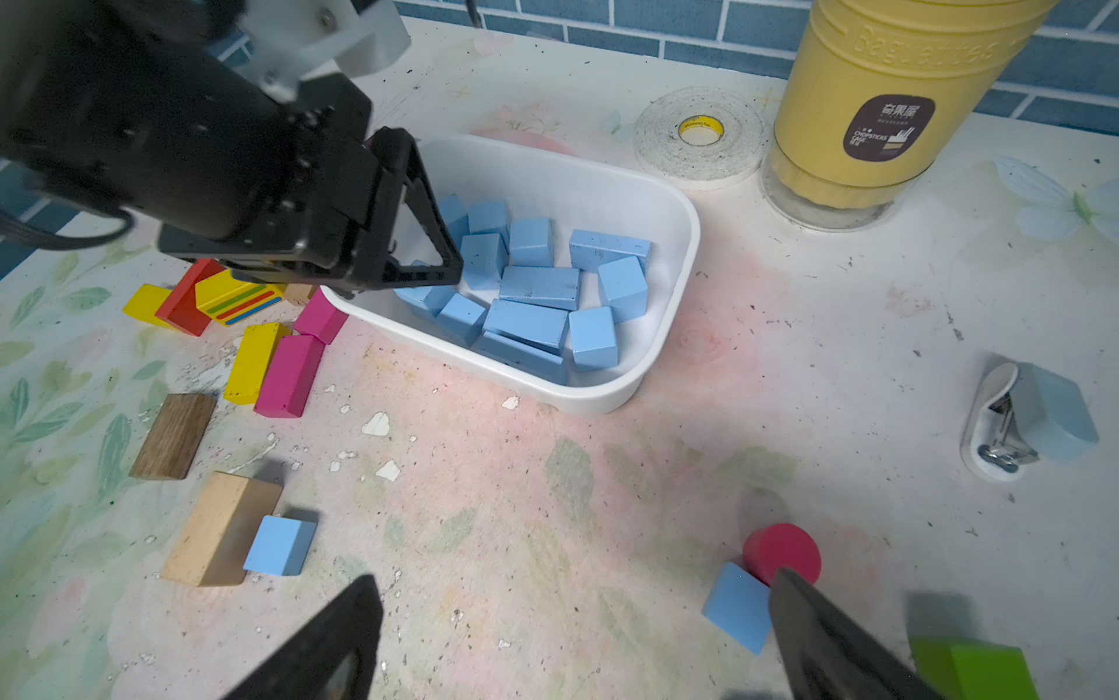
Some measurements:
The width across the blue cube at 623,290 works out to 3.4 cm.
